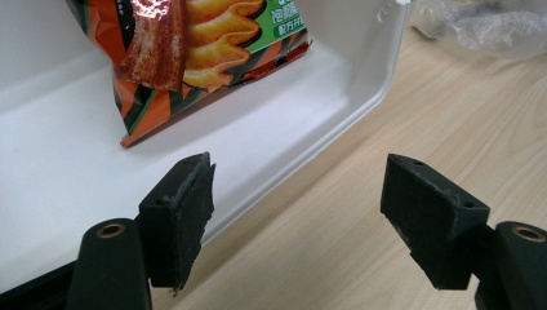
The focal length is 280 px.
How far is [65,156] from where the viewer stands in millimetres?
194

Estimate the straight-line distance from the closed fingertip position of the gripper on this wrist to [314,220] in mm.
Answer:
72

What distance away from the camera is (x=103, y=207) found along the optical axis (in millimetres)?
176

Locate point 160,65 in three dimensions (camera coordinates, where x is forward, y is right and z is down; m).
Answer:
(0.164, -0.066, -0.053)

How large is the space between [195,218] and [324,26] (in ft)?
0.70

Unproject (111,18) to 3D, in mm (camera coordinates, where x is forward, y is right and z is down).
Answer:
(147, -86, -72)

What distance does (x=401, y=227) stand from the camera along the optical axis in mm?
93

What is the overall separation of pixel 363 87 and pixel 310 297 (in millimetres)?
147

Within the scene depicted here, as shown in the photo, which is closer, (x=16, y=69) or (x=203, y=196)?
(x=203, y=196)

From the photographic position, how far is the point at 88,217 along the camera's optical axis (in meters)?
0.17

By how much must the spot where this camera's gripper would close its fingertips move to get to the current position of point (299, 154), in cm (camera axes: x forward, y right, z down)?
(7.3, 0.8, -0.8)

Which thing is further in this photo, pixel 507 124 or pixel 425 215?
pixel 507 124

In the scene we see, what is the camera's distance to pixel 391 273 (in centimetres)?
16.0

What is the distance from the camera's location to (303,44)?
0.24m

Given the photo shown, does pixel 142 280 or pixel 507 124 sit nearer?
pixel 142 280

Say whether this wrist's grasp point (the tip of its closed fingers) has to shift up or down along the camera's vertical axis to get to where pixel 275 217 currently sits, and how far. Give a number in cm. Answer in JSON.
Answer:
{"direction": "down", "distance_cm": 3.2}

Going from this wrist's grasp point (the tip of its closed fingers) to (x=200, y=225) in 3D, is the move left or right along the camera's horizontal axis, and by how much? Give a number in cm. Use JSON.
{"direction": "left", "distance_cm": 3.3}

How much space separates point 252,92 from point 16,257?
182mm

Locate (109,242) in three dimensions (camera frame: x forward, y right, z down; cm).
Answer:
(6.3, -3.7, 2.0)

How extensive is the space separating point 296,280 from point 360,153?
98 millimetres

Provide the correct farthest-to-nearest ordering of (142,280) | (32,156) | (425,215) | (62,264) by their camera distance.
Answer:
(32,156), (62,264), (425,215), (142,280)

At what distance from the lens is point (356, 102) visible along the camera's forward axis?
0.695 ft

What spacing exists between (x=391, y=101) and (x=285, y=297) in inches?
6.60

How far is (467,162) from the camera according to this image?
0.20 metres

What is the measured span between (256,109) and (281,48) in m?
0.05

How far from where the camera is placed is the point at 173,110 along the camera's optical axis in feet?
0.61

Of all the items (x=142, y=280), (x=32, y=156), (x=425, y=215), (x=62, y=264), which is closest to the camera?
(x=142, y=280)
